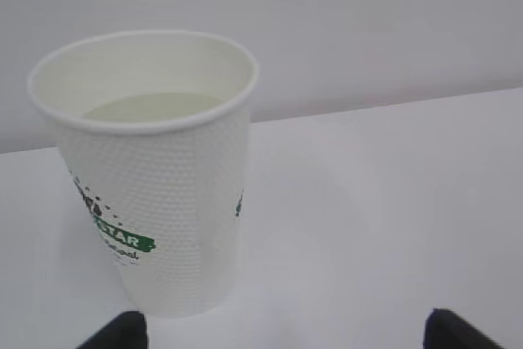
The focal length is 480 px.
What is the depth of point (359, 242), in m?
0.284
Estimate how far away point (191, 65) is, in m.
0.221
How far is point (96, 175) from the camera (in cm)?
17.5
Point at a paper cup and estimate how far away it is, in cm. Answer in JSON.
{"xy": [154, 166], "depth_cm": 16.9}
